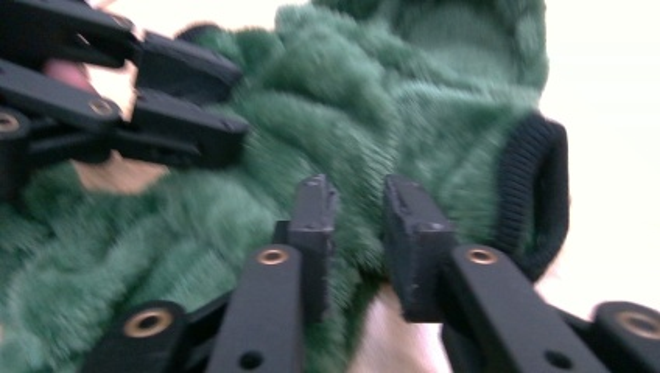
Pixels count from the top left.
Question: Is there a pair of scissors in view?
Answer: No, there isn't.

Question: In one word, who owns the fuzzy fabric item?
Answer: Unknown

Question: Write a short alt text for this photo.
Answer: Black gripper jaws close to a fuzzy green garment with dark ribbed trim on a white surface.

Question: What's the camera's distance to the fleece at pixel (389, 76)? A rough figure will do. Answer in a sentence.
Answer: The range from the camera to the fleece at pixel (389, 76) is 122 mm.

Question: distance from camera to the spot at (393, 126)? A rough figure will do. Answer in a sentence.
Answer: From where the picture was taken, the spot at (393, 126) is about 106 mm away.

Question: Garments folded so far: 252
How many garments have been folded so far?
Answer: So far, 252 garments have been folded.

